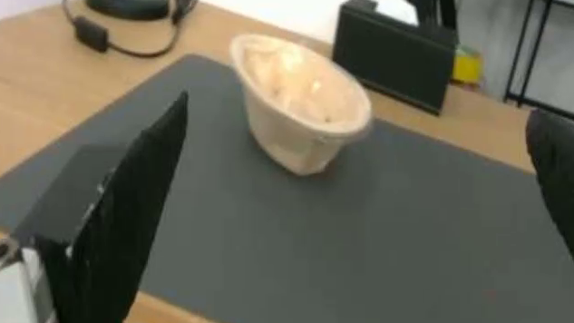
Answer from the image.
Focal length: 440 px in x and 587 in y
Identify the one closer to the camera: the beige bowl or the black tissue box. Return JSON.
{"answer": "beige bowl"}
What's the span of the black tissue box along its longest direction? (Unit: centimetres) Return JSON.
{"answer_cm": 19.4}
